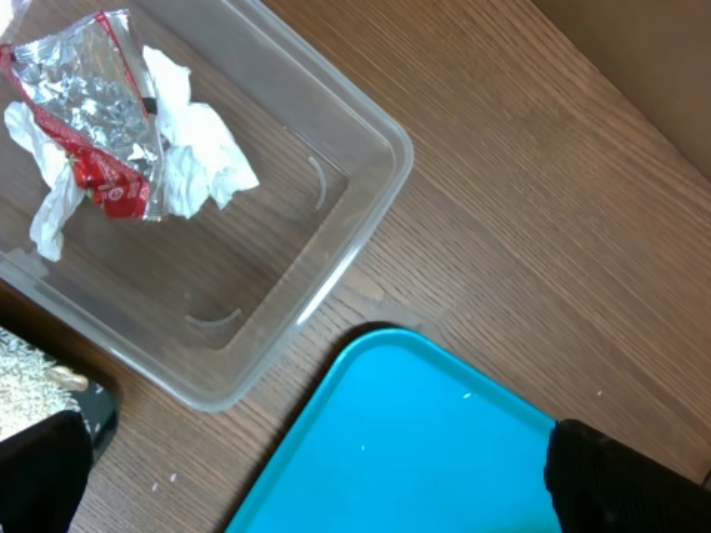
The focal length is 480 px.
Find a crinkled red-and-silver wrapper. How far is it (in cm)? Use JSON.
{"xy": [76, 73], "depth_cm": 27.0}
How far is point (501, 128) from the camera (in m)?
0.38
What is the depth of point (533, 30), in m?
0.38
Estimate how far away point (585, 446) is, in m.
0.08
